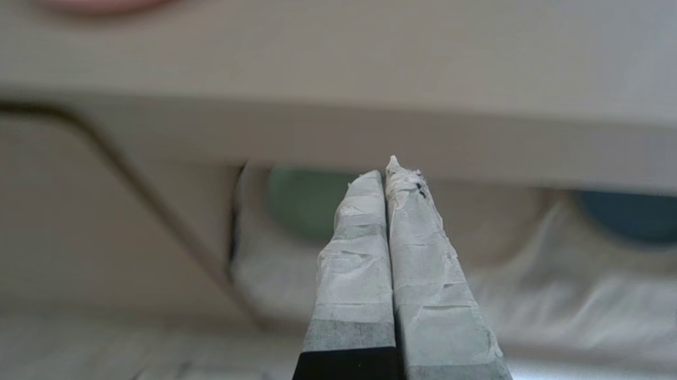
Operator: Find out if pixel (578,367) is farther than 2000 mm from the camera
Write 1 for yes and 0 for no.
Robot: 0
Operator: What's the distance from my viewpoint to pixel (238,271)?
Robot: 702 mm
Operator: Give me the range from the camera to pixel (183,367).
Robot: 1058 mm
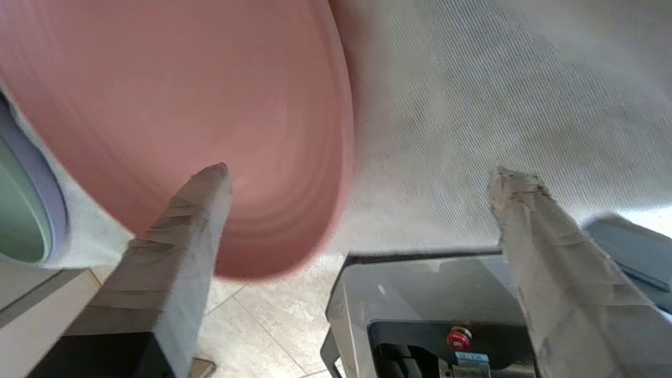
Operator: Find out if pixel (223,33) is farther than 70 mm from the camera
Write 1 for yes and 0 for no.
Robot: 1
Operator: What's the distance from my viewpoint to pixel (48,0)?
Robot: 179 mm
Operator: Give me the range from the camera to pixel (341,226).
Robot: 169 mm
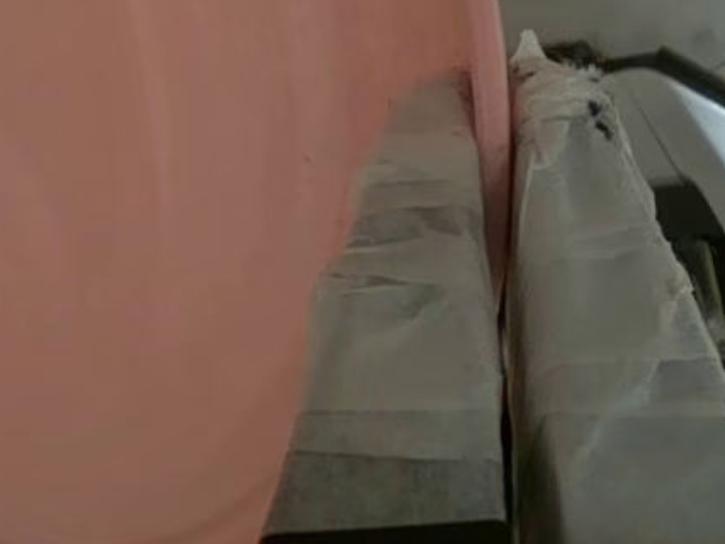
Operator: Find out if pixel (348,82) is farther than 200 mm from the camera
Write 1 for yes and 0 for no.
Robot: 0
Operator: What's the distance from my viewpoint to pixel (89,38)?
Robot: 174 mm
Operator: Give me the range from the camera to pixel (204,87).
Robot: 168 mm
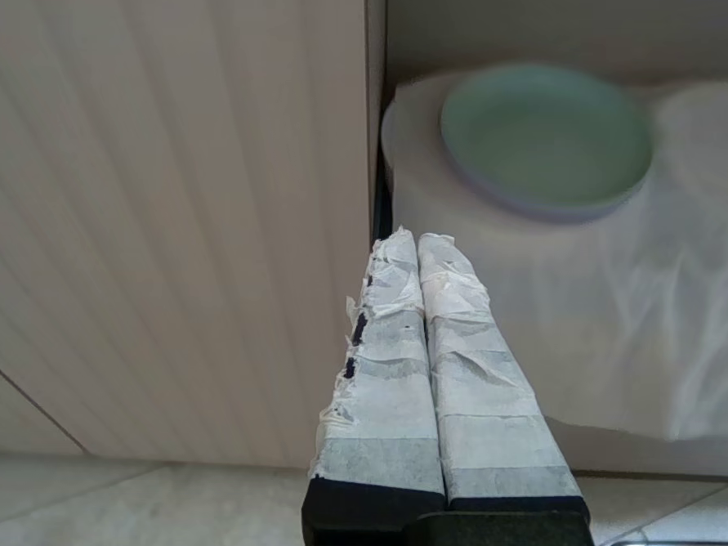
Operator: Find out if pixel (328,261) is farther than 700 mm from the camera
Write 1 for yes and 0 for no.
Robot: 0
Operator: What's the distance from my viewpoint to pixel (516,47)?
Robot: 643 mm
Operator: Give me the range from the camera to pixel (646,345).
Robot: 469 mm
